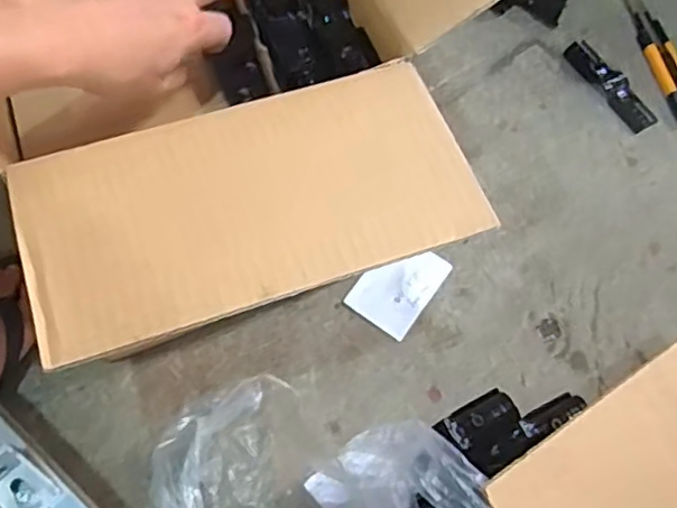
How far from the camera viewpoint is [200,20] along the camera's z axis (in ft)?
1.453

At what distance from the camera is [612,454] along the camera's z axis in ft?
1.441

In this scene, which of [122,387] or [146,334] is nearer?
[146,334]

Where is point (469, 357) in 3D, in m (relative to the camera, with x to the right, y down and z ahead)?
(0.124, 0.098, 0.654)

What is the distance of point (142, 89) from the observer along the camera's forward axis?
438mm

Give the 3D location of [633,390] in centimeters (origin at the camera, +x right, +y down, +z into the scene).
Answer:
(19.2, 8.9, 44.7)

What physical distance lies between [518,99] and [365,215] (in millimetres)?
450

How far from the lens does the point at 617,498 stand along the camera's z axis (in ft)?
1.444

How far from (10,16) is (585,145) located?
0.596 meters

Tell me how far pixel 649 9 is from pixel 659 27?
29mm

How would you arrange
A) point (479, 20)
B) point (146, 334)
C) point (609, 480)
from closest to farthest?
point (146, 334)
point (609, 480)
point (479, 20)

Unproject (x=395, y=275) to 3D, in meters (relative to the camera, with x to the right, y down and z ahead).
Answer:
(0.056, 0.021, 0.683)

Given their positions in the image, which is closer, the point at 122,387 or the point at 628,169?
the point at 122,387

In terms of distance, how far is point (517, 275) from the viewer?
691 mm

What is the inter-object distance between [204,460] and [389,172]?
0.314 m

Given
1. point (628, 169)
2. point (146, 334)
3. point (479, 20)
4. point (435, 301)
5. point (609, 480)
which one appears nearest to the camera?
point (146, 334)

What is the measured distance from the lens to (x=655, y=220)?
2.383 feet

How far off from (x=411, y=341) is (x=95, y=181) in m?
0.357

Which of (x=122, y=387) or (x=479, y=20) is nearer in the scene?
(x=122, y=387)

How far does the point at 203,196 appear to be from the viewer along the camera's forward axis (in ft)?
1.320

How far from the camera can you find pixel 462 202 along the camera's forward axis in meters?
0.402

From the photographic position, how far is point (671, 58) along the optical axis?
800 mm

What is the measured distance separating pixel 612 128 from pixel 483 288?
0.251 metres
